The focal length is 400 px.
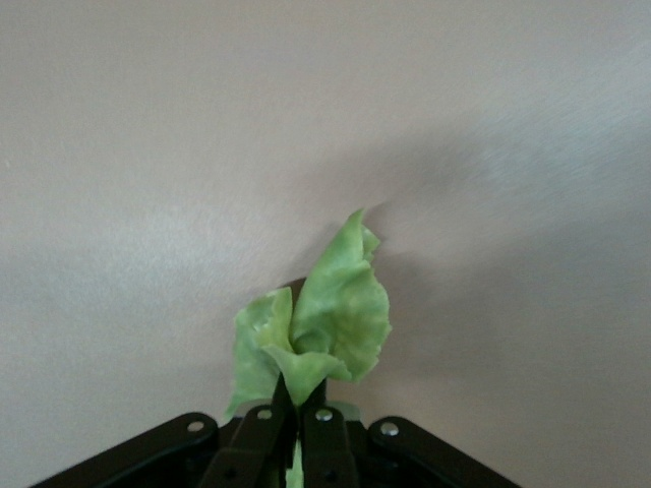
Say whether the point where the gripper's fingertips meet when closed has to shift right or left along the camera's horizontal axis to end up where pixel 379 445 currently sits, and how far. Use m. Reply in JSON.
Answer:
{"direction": "right", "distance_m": 0.024}

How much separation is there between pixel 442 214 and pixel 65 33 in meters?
0.180

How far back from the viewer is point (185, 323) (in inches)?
7.06

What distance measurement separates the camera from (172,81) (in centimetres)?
16.8

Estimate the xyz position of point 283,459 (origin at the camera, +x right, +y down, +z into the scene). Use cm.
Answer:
(-1.4, 6.4, 11.8)

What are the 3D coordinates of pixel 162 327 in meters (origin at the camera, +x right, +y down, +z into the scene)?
(-0.076, 0.036, 0.180)

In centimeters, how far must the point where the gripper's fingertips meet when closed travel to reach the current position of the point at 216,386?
4.5

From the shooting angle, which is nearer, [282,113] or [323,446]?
[323,446]

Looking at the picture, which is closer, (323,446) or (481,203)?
(323,446)

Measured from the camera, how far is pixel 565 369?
0.176 m

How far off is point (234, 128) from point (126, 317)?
0.099 meters

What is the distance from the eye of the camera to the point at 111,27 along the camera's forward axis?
0.167 m

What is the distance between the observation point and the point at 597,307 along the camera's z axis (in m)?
0.172

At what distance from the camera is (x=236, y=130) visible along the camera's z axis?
170mm

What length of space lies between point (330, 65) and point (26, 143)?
0.138 meters

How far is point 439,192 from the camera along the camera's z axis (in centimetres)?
16.9

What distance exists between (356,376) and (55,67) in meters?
0.185

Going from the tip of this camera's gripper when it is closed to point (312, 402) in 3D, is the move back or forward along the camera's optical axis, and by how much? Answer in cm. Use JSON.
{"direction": "back", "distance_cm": 3.4}

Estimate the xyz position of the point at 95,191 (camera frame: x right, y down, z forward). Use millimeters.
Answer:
(-104, -25, 174)

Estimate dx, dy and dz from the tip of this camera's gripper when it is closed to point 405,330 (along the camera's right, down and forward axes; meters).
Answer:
(0.045, -0.025, 0.012)

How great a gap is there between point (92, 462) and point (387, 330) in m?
0.110

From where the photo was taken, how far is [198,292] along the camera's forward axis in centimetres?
17.8

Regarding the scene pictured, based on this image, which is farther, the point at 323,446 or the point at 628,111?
the point at 628,111

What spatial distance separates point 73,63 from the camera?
16.9cm
